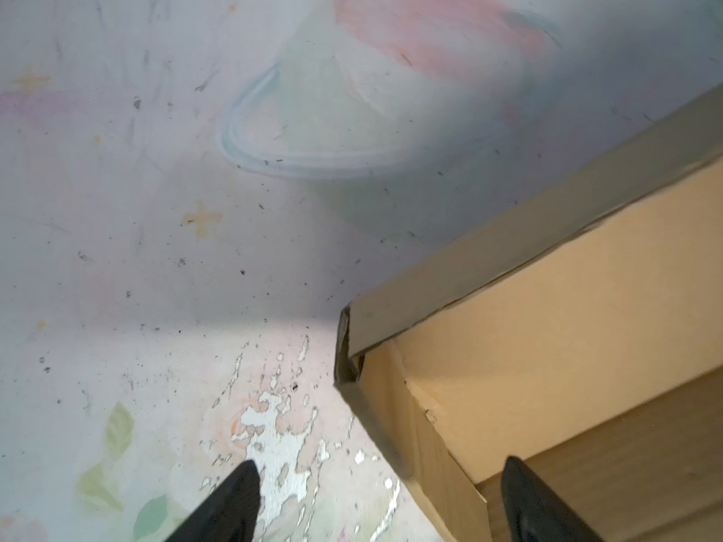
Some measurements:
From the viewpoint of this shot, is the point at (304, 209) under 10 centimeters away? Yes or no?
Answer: No.
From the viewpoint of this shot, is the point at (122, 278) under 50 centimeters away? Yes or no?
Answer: Yes.
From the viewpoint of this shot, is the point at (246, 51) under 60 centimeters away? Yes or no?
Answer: Yes.
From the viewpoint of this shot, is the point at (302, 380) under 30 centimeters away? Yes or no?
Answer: Yes.
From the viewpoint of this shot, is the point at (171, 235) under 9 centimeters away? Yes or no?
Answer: No.
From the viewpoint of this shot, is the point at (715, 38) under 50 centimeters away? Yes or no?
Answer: Yes.
